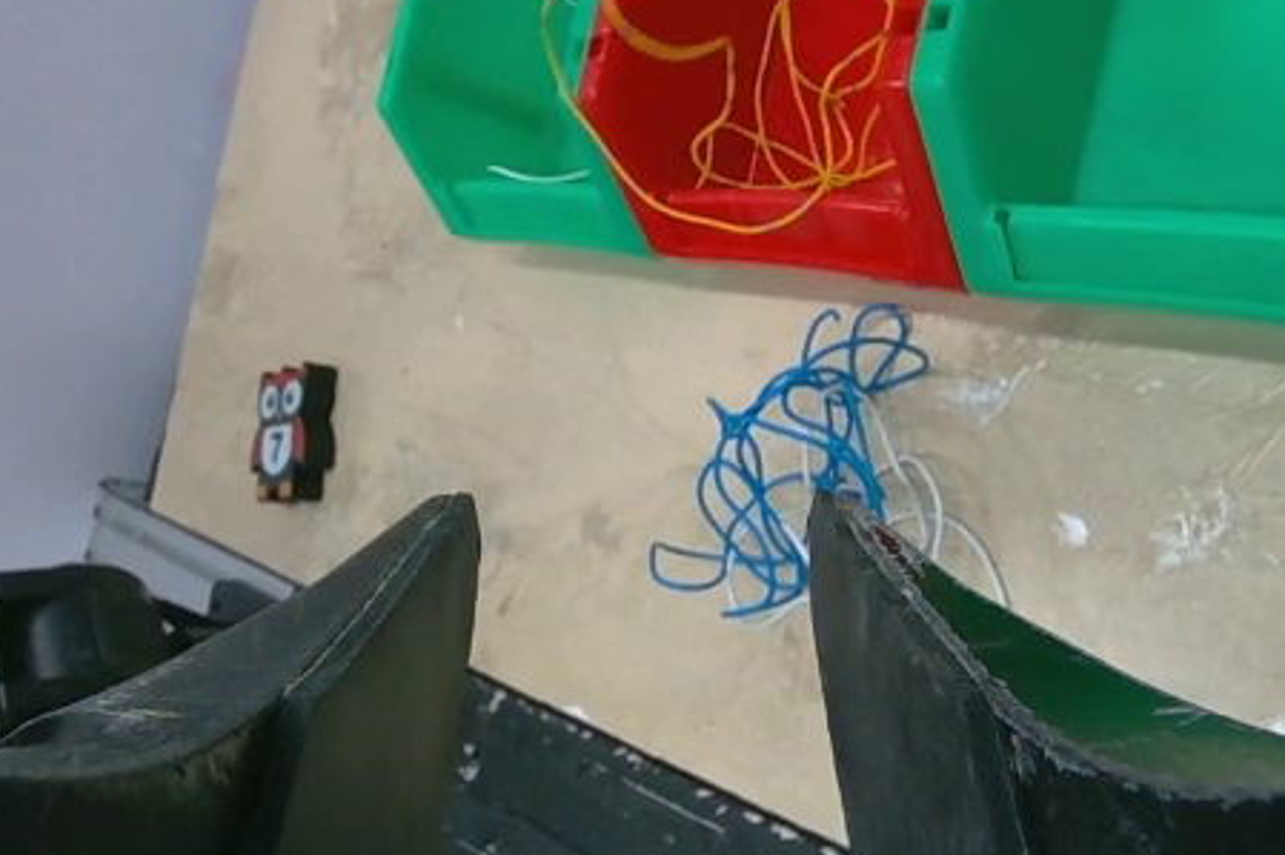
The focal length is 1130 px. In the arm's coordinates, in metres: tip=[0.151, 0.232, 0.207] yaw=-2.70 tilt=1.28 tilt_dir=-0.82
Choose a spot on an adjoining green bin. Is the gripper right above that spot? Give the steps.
Adjoining green bin: pixel (1232, 55)
Spot straight below the gripper: (1187, 612)
Gap right in the picture ≈ 0.032 m
Gap up in the picture ≈ 0.141 m
Picture right, in the arm's axes = (cos(yaw), sin(yaw)) = (cos(-2.70), sin(-2.70)) = (-0.904, -0.427)
Picture up, in the arm's axes = (-sin(yaw), cos(yaw)) = (0.427, -0.904)
Move = gap right × picture right + gap up × picture up = 0.032 × (-0.904, -0.427) + 0.141 × (0.427, -0.904) = (0.031, -0.141) m
New position = tip + move = (0.151, 0.232) + (0.031, -0.141) = (0.182, 0.091) m
Length of the move = √(0.031² + (-0.141)²) = 0.144 m
Lined up (within 0.02 m)? 0.144 ≥ 0.02, so no
